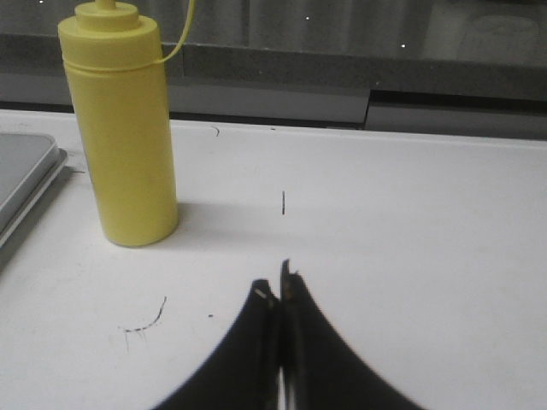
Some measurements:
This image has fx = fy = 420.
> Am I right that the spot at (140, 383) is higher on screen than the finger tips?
No.
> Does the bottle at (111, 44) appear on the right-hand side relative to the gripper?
No
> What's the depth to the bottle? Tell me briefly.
Maybe 0.249 meters.
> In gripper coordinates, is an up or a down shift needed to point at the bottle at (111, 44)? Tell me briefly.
Shift up.
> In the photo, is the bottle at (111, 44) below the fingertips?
No.
